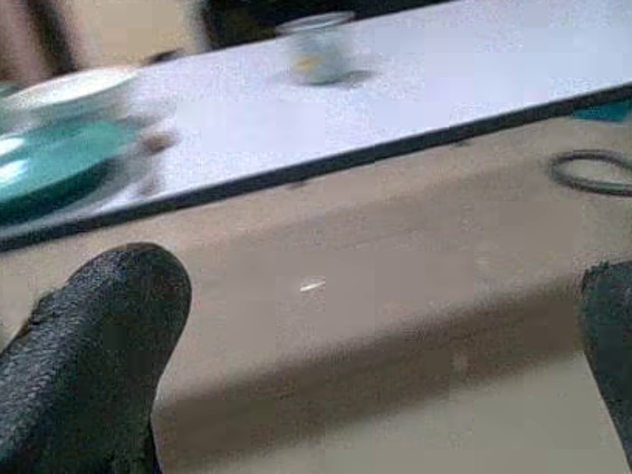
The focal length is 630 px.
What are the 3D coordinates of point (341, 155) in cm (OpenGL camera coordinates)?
(2.3, 7.3, -57.0)

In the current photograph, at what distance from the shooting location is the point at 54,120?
0.697m

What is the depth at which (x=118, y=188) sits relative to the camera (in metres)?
0.582

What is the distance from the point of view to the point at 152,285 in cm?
8.8

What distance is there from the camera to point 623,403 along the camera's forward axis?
0.275 ft

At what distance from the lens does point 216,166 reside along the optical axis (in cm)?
59.8

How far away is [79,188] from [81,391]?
0.537m

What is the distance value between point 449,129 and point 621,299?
51.9cm

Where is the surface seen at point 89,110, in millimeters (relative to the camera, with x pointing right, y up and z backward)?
(-254, 141, -708)

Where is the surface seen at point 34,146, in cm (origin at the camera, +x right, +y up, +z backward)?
(-30.2, 9.8, -68.2)

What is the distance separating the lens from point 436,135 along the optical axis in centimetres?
58.2

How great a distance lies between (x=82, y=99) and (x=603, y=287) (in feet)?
2.277

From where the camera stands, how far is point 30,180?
0.625m

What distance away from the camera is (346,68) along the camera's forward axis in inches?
32.14

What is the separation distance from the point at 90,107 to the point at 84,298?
68.7 cm

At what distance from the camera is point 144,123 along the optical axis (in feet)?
2.576
